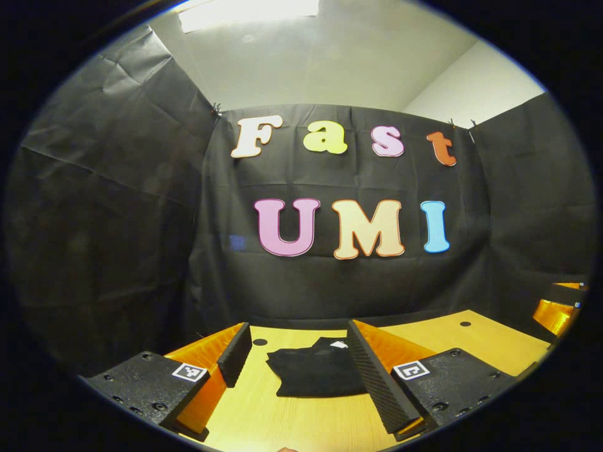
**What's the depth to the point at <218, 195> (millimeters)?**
I'd say 966 mm.

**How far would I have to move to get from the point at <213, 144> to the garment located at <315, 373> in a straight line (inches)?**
About 50.1 in apart.

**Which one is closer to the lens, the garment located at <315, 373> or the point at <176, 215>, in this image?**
The garment located at <315, 373> is closer to the camera.

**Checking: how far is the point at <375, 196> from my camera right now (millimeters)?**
854 mm or so.

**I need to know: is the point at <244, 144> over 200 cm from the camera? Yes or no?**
No

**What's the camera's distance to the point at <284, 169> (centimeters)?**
92.8 cm from the camera.

